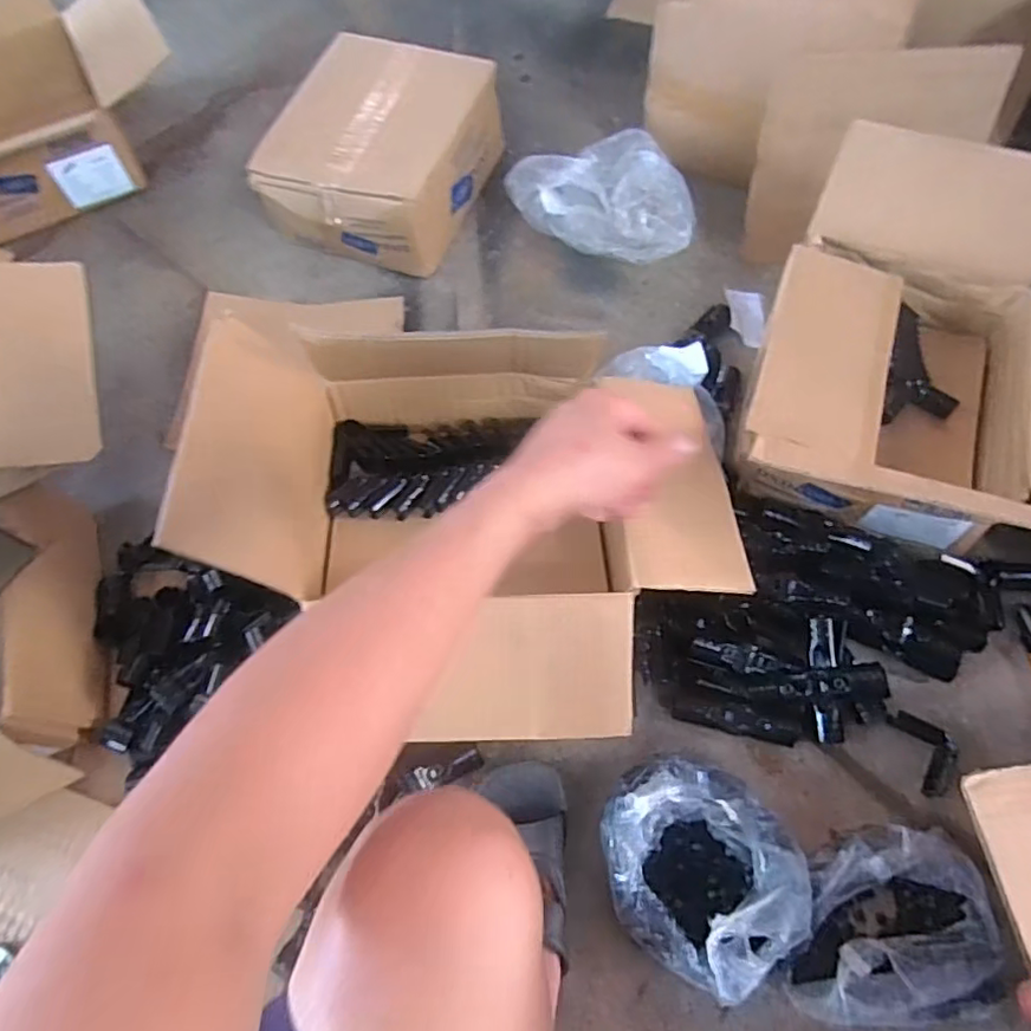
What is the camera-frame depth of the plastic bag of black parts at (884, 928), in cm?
63.9
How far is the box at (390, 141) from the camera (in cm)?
106.5
